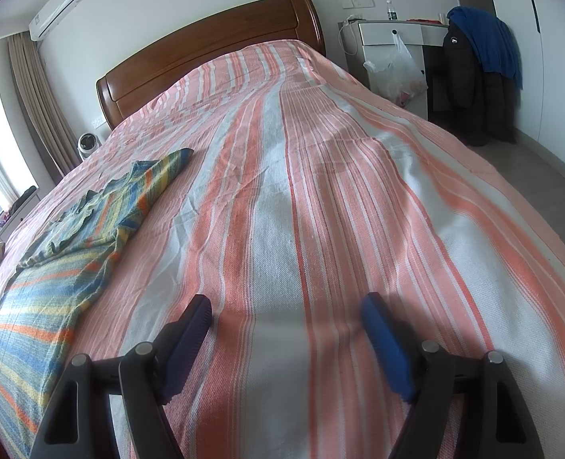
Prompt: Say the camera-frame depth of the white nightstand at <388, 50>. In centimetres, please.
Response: Approximately 100.1 centimetres.

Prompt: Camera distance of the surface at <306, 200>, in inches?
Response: Its depth is about 6.0 inches.

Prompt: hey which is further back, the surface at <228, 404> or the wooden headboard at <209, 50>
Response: The wooden headboard at <209, 50> sits farther back.

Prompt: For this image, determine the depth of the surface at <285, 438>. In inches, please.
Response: Roughly 2.5 inches from the viewpoint.

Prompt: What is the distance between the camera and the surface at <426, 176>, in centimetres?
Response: Its depth is about 14.1 centimetres.

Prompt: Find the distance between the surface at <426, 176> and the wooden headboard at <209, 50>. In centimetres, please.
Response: approx 172.4 centimetres

